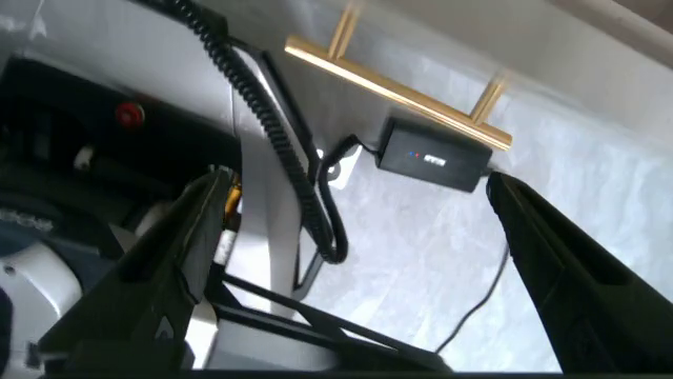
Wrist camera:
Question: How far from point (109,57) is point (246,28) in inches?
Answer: It comes to 9.7 inches.

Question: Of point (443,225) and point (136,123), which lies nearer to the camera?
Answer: Point (136,123) is closer to the camera.

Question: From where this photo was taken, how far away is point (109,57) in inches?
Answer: It's about 15.5 inches away.

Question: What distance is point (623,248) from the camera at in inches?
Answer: Point (623,248) sits about 30.8 inches away.

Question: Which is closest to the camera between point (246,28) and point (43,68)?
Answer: Going with point (43,68).

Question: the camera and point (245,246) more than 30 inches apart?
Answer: no

